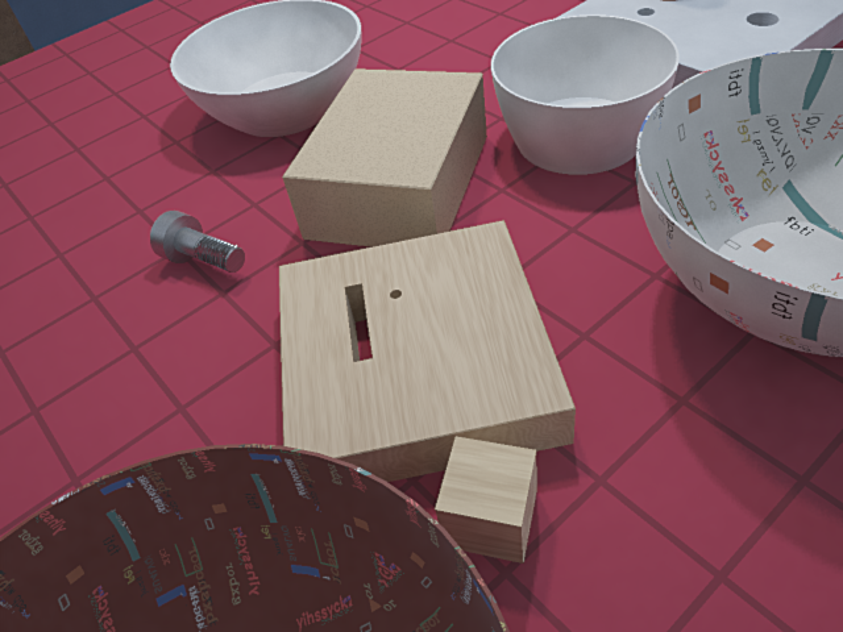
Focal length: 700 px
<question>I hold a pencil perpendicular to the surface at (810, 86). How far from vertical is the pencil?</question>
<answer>78°.</answer>
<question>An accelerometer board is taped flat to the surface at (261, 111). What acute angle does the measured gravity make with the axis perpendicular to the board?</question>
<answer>68°.</answer>
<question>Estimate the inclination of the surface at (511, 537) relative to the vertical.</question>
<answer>0°.</answer>
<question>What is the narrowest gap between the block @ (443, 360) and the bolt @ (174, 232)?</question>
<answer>0.04 meters.</answer>
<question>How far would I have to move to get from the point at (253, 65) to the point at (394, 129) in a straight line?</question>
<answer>0.21 meters.</answer>
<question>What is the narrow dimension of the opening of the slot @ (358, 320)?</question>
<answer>0.01 meters.</answer>
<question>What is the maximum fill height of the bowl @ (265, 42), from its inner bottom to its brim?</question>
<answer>0.05 meters.</answer>
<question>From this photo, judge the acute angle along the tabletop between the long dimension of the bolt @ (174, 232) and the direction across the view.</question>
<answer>32°.</answer>
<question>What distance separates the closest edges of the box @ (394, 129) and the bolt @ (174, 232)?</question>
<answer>0.04 meters.</answer>
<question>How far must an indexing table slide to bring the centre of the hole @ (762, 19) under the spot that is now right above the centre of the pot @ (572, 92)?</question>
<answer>0.16 meters.</answer>
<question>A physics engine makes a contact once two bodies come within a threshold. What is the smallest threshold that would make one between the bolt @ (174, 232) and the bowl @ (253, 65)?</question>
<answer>0.09 meters.</answer>
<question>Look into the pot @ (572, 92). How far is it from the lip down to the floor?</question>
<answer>0.05 meters.</answer>
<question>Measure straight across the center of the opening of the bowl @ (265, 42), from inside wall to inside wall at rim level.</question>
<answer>0.13 meters.</answer>
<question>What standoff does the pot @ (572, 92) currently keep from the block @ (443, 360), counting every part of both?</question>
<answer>0.07 meters.</answer>
